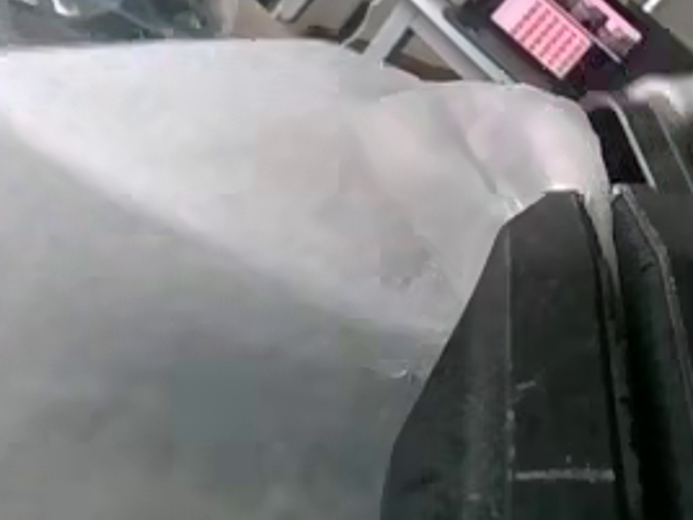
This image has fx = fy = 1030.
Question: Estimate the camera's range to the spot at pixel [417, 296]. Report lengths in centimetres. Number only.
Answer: 10.2

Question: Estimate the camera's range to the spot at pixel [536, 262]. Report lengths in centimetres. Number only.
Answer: 7.9

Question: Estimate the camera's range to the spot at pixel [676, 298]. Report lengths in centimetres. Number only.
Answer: 7.2

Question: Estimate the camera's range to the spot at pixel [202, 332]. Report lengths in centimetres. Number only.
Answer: 9.3

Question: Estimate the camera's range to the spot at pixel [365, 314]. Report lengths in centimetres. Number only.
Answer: 10.1

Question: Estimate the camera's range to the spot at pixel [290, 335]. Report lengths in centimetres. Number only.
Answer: 9.7

